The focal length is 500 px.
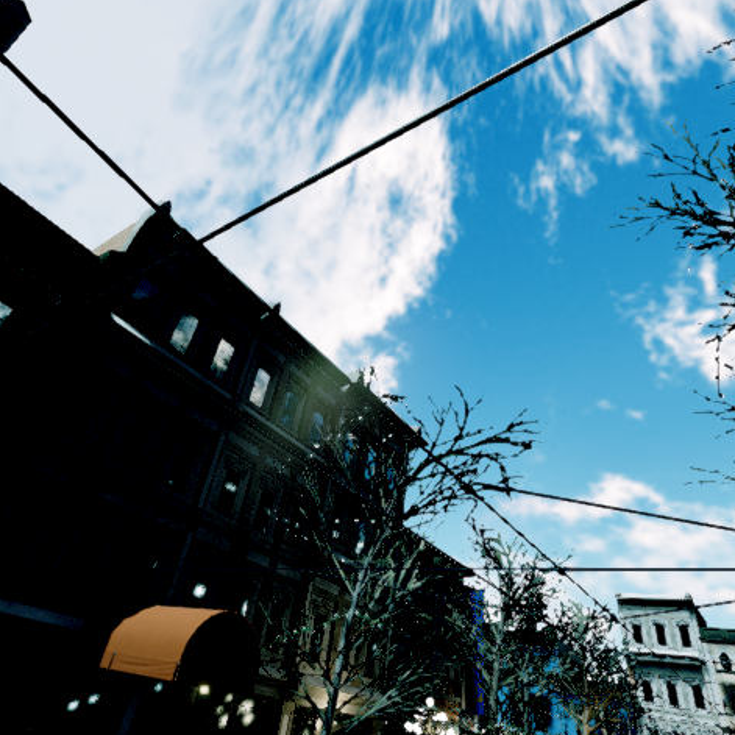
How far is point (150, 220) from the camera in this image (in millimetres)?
14474

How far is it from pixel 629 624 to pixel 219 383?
41.9m

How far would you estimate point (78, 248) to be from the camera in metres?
11.7

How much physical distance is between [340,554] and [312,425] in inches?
188

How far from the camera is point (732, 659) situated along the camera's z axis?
3790 cm

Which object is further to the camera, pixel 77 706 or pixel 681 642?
pixel 681 642

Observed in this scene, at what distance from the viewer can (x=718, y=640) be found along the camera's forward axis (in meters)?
38.6

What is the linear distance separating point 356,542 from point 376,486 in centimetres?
266

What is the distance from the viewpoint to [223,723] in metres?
13.7

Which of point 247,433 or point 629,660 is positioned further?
point 629,660

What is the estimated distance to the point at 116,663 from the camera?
955 cm

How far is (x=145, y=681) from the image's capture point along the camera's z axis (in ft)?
39.3

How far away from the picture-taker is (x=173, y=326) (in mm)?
14880

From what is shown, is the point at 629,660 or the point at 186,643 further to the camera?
the point at 629,660

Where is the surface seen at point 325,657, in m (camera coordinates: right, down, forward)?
(-1.46, 9.53, 16.94)

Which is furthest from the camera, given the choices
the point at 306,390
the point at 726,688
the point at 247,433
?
the point at 726,688

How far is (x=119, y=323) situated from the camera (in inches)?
510

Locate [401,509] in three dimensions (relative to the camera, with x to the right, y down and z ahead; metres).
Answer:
(1.43, 6.22, 22.54)

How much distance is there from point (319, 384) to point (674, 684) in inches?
1514

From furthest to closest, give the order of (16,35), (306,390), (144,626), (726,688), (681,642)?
1. (681,642)
2. (726,688)
3. (306,390)
4. (16,35)
5. (144,626)

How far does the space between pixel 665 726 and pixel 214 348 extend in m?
42.8

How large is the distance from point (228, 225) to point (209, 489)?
525 inches

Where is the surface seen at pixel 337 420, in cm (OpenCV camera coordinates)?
(-126, 207, 2008)
